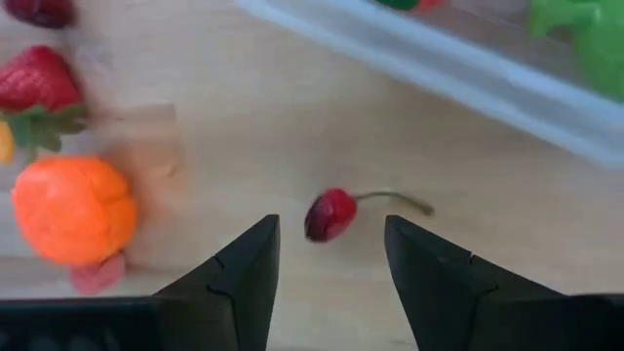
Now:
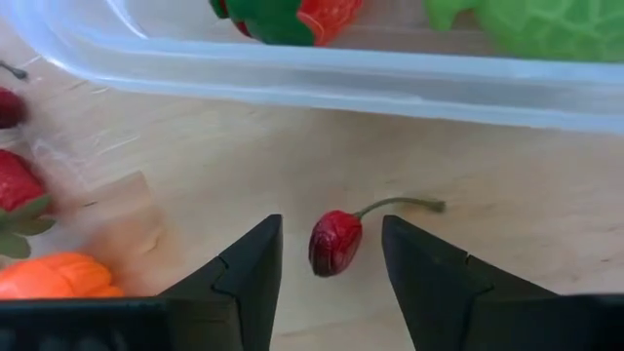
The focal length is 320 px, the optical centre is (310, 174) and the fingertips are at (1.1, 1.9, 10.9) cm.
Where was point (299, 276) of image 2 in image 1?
[295, 236]
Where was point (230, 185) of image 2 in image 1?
[250, 140]
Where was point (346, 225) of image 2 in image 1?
[344, 206]
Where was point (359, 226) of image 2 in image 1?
[355, 208]
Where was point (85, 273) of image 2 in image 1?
[107, 181]
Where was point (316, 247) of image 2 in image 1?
[313, 217]
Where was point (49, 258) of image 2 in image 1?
[77, 160]
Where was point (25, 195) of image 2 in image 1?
[64, 99]
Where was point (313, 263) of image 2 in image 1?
[307, 230]
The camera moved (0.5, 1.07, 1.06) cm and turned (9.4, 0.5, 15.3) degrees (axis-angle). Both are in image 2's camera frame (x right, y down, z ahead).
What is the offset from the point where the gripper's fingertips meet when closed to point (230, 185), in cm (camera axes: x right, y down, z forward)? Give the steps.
Match in image 1: (250, 140)
Lens distortion: small
Corrected for the turn = (250, 140) rotated by (-9.4, -0.5, -15.3) degrees = (247, 209)
Shift in y = 209 - 185 = 24 px
Pixels from centre = 209 - 174 = 35 px
Depth = (focal length * move down - pixels from centre * move ahead) / shift = (320 * 1.07 - 35 * 1.06) / 24 = (342.4 - 37.1) / 24 = 305.3 / 24 = 12.7 cm
Right of the camera = (x - centre x) * depth / focal length = (230 - 310) * 12.7 / 320 = -3.2 cm
Down from the camera = (y - centre y) * depth / focal length = (185 - 174) * 12.7 / 320 = 0.4 cm
From the fingertips = (right, down, depth) - fingertips = (-3.2, 0.4, 12.7) - (1.1, 1.9, 10.9) = (-4.3, -1.5, 1.8) cm
Would the fingertips close on that exact spot? no
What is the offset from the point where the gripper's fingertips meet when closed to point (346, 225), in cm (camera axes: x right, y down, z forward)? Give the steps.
Match in image 1: (344, 206)
Lens distortion: small
Corrected for the turn = (344, 206) rotated by (-9.4, -0.5, -15.3) degrees = (357, 250)
Shift in y = 250 - 225 = 25 px
Pixels from centre = 250 - 174 = 76 px
Depth = (focal length * move down - pixels from centre * move ahead) / shift = (320 * 1.07 - 76 * 1.06) / 25 = (342.4 - 80.56) / 25 = 261.84 / 25 = 10.5 cm
Right of the camera = (x - centre x) * depth / focal length = (346 - 310) * 10.5 / 320 = 1.2 cm
Down from the camera = (y - centre y) * depth / focal length = (225 - 174) * 10.5 / 320 = 1.7 cm
From the fingertips = (right, down, depth) - fingertips = (1.2, 1.7, 10.5) - (1.1, 1.9, 10.9) = (0.1, -0.2, -0.4) cm
Would the fingertips close on that exact spot? yes
